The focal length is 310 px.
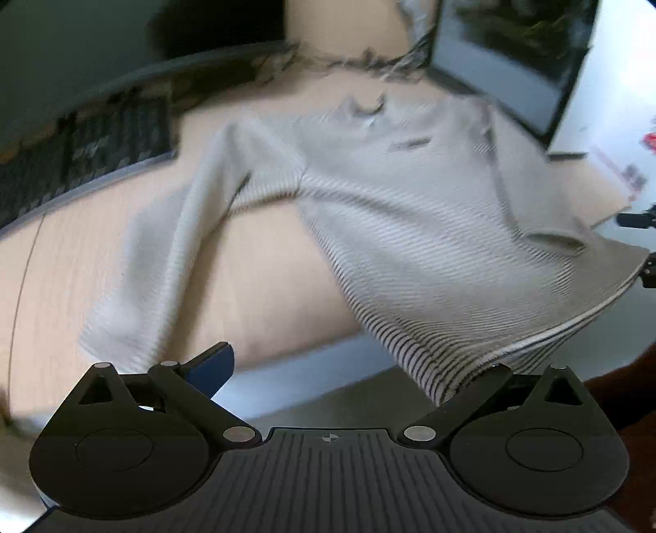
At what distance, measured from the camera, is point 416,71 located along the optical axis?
0.546 m

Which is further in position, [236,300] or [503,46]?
[503,46]

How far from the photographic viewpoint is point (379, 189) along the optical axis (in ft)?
0.818

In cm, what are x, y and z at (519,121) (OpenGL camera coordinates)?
(32.6, 26.4, -41.1)

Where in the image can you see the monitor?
(103, 49)

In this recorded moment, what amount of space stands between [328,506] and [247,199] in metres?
0.237

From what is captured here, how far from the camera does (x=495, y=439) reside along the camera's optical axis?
0.056 metres

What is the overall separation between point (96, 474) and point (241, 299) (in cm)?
15.8

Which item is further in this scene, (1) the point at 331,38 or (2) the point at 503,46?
(1) the point at 331,38

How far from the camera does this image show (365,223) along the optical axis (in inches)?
9.30

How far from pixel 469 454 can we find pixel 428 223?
0.207m

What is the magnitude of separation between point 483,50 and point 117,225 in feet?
2.078

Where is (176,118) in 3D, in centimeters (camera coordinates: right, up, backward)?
(-21.0, 22.2, -36.1)

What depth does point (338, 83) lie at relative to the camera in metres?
0.453

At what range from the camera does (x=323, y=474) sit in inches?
2.04

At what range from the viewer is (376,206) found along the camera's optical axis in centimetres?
24.3

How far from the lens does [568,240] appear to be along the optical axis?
22.2 centimetres
